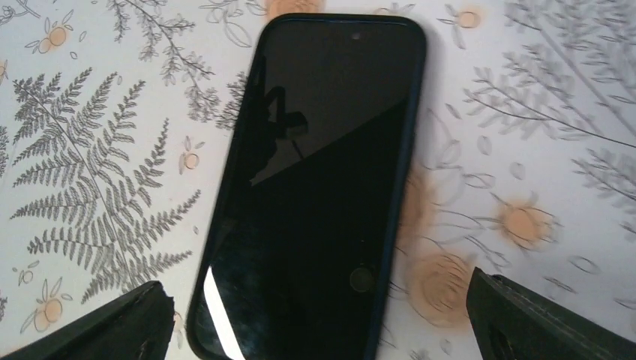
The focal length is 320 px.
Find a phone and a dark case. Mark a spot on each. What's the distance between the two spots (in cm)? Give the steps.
Phone: pixel (322, 187), depth ≈ 13.4 cm
Dark case: pixel (415, 112), depth ≈ 13.3 cm
Difference in the image plane ≈ 5.0 cm
Depth difference = 13.4 - 13.3 = 0.1 cm
Straight-line distance = √(difference in the image plane² + depth difference²) = √(5.0² + 0.1²) = 5.0 cm
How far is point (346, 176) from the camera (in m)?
0.133
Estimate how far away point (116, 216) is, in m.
0.159
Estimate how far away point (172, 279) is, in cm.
14.6
